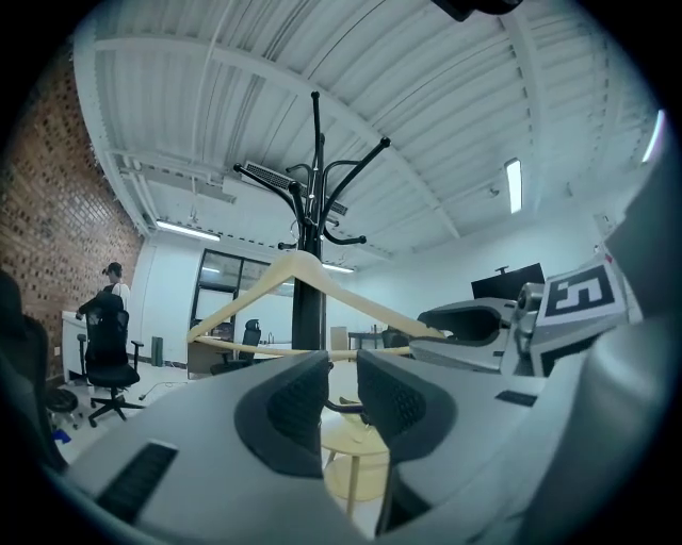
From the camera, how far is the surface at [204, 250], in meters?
around 5.217 m

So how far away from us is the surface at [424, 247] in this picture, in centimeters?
around 618.5 cm

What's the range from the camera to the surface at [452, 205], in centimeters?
around 378.3 cm

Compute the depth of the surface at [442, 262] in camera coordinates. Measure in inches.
around 216.5 in

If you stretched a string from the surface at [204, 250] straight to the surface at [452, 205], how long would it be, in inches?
around 343.6 in

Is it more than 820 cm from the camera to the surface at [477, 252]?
nope

